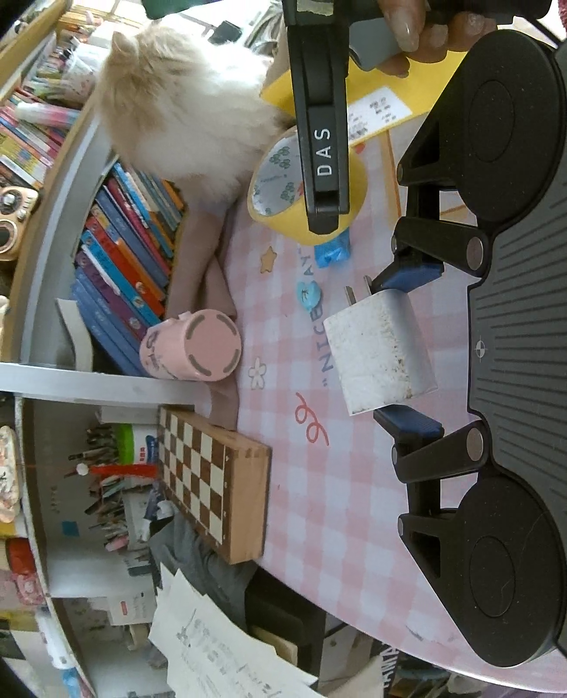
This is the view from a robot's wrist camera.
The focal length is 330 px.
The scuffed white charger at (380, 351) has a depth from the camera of 5.2 inches.
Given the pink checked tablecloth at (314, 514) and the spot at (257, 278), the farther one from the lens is the spot at (257, 278).
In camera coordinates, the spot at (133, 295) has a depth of 20.9 inches.
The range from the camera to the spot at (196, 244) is 18.5 inches.
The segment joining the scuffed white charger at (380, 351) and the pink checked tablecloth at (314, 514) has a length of 8.8 inches.
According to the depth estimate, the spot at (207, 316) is 14.9 inches from the camera.
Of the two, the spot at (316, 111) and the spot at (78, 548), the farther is the spot at (78, 548).
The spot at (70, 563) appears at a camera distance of 17.7 inches.
